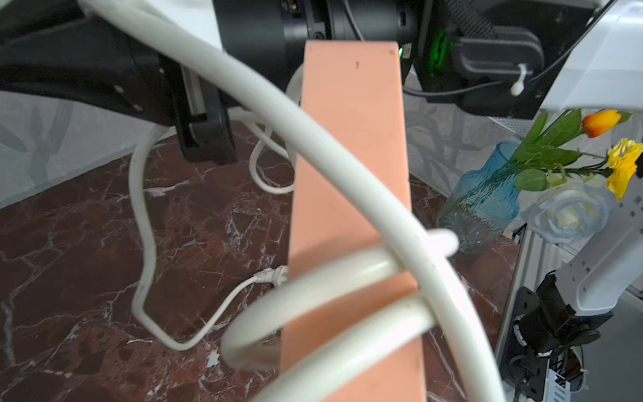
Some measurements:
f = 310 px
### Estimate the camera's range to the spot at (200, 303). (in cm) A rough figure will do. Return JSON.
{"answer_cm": 45}

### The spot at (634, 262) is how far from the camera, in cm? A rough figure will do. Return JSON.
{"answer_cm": 31}

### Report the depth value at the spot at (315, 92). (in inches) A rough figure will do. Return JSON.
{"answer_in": 4}

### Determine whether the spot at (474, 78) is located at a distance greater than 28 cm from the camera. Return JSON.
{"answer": false}

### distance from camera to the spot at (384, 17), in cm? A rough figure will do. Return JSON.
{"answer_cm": 16}

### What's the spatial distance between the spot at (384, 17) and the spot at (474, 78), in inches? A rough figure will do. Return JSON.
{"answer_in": 2}

